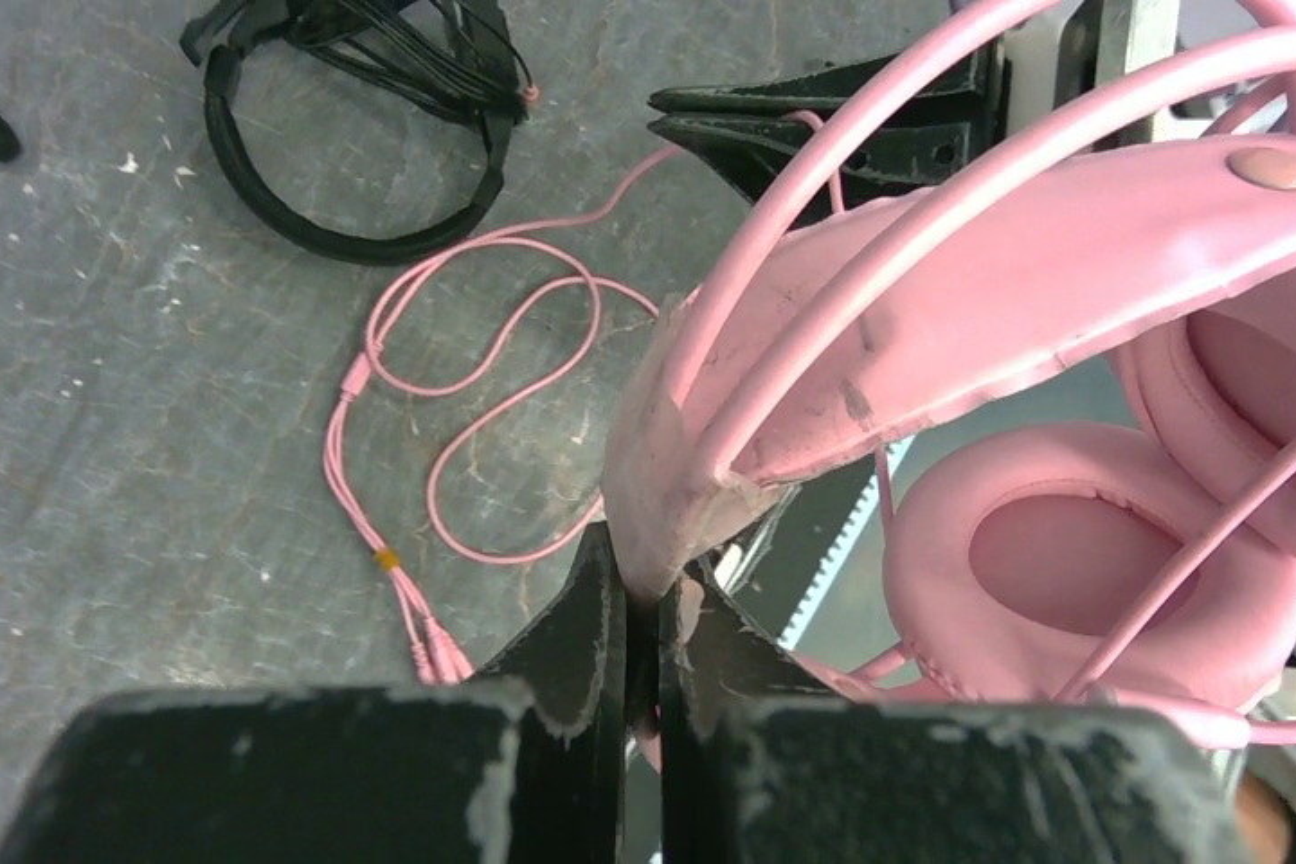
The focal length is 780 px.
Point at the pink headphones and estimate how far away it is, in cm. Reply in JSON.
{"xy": [1107, 544], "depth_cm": 20.9}
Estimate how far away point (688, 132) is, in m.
0.306
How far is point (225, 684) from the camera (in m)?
0.395
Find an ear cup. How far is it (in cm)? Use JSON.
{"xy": [1235, 377], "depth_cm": 16.5}
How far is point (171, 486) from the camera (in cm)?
39.6
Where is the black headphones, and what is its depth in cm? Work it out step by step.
Location: (456, 81)
Endpoints: (209, 133), (512, 133)
Apparent size = 512 - 209 = 303 px
True size ≈ 15.4 cm
Distance from the camera = focal length * true size / apparent size = 780 * 15.4 / 303 = 39.6 cm
